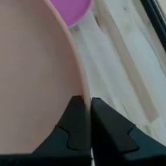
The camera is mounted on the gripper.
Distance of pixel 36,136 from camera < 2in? nope
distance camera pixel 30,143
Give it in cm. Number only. 13.3
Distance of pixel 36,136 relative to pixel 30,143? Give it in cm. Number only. 0.6
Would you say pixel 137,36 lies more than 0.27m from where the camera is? yep
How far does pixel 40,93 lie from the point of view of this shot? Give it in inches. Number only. 5.1
